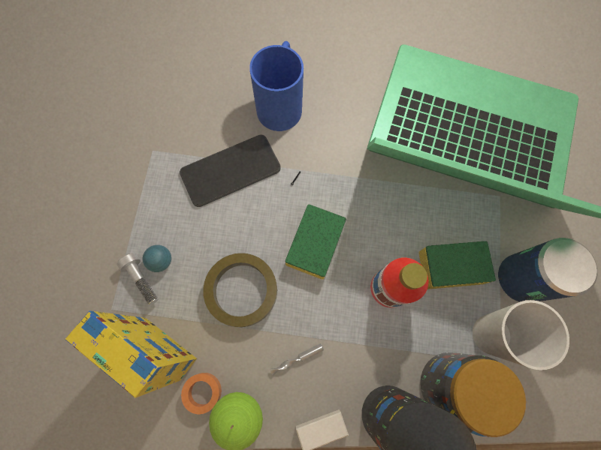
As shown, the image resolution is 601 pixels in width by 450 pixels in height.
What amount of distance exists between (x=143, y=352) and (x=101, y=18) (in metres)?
0.620

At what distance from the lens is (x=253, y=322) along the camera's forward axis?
551 millimetres

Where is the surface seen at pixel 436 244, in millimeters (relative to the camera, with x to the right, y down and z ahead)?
(208, 29, 611)

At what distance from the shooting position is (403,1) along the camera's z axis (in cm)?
73.6

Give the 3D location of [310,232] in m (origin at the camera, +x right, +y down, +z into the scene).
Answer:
(0.015, 0.010, 0.581)

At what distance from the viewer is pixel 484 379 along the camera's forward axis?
1.466 feet

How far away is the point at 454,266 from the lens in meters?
0.562

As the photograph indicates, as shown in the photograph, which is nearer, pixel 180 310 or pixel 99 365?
pixel 99 365

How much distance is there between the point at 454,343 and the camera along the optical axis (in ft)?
1.874

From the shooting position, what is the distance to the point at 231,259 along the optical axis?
1.885 feet

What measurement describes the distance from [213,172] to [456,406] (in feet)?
1.512

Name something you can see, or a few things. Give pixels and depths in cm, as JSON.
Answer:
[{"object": "bolt", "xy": [137, 276], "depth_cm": 56.7}, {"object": "sponge", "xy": [315, 241], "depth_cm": 57.7}, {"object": "block", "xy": [321, 430], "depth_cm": 51.8}]

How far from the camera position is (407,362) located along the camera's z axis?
1.850ft

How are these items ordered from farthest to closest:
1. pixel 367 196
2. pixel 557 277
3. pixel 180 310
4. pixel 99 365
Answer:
1. pixel 367 196
2. pixel 180 310
3. pixel 557 277
4. pixel 99 365

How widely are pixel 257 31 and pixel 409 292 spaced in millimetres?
530

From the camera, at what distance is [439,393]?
47.7 centimetres

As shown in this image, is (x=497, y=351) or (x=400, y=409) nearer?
(x=400, y=409)

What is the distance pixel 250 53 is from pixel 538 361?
0.639 metres
